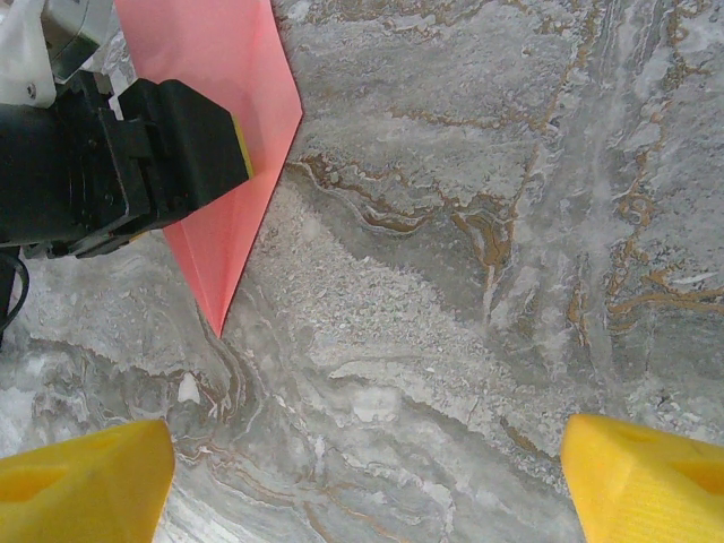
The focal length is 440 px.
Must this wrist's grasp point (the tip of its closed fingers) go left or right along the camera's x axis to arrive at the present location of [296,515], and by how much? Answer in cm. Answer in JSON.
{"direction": "left", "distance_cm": 3.2}

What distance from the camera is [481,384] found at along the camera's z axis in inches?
6.57

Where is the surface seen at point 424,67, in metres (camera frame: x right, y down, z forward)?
(0.028, -0.094, 0.202)

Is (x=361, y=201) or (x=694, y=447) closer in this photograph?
(x=694, y=447)

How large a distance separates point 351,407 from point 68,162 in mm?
156

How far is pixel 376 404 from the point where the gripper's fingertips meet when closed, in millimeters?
100

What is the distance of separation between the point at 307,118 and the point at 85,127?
10.7 centimetres

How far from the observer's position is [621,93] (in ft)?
0.504

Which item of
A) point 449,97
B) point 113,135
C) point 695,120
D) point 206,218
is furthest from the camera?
point 206,218

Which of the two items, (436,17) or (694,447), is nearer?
(694,447)

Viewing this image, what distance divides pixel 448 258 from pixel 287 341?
0.095 metres

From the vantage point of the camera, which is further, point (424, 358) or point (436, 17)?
point (436, 17)

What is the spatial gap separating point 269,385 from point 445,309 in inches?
4.11

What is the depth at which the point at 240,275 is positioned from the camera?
25.3 centimetres

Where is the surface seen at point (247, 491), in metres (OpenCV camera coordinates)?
(-0.060, 0.113, 0.227)

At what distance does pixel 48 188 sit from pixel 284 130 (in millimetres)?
121

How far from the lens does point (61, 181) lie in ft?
0.570

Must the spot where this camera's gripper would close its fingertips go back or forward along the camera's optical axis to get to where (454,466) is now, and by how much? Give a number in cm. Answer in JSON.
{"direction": "forward", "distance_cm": 7.5}

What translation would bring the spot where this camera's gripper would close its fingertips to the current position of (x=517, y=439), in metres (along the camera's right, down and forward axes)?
(0.054, 0.024, 0.063)

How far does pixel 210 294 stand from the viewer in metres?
0.258

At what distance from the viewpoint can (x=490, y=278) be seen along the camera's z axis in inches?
6.73

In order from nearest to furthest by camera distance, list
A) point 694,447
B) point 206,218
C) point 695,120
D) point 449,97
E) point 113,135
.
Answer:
point 694,447 → point 695,120 → point 113,135 → point 449,97 → point 206,218

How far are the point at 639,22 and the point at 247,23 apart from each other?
0.221 metres

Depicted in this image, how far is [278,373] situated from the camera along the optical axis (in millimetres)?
226

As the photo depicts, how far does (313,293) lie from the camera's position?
8.66 inches

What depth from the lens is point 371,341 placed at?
0.197 m

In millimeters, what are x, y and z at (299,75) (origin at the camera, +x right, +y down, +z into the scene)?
(-36, -112, 250)
